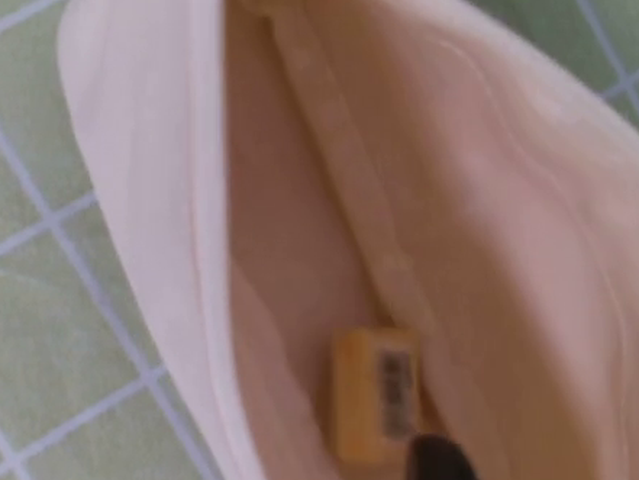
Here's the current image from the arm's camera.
| the eraser at (373, 395) camera distance | 0.214 meters. |
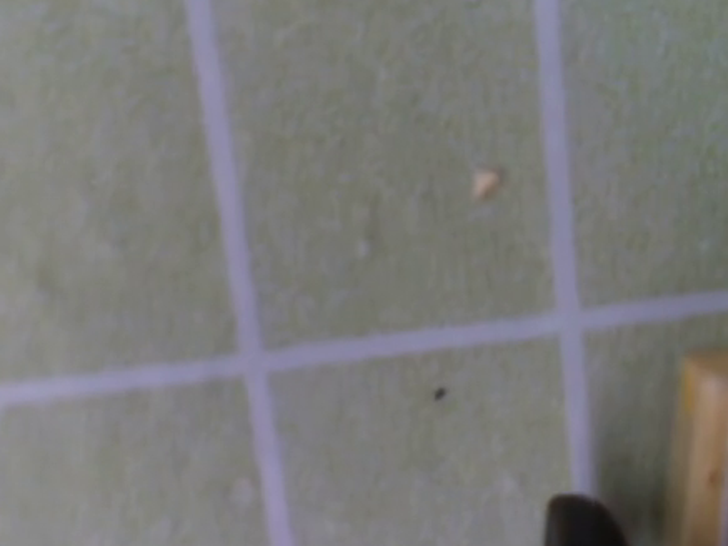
| the spot at pixel (648, 448) camera distance | 0.141 meters. |
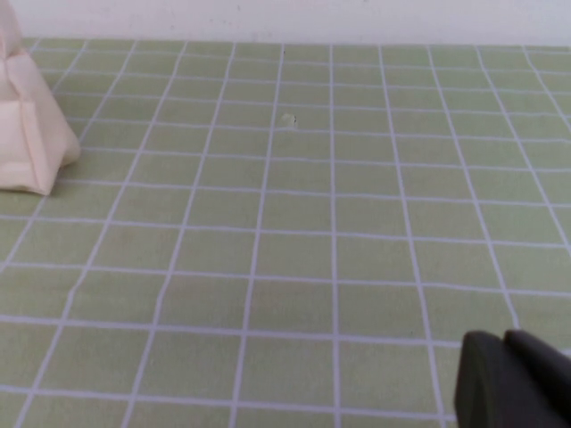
| the pencil case at (31, 125) camera distance | 0.314 meters. |
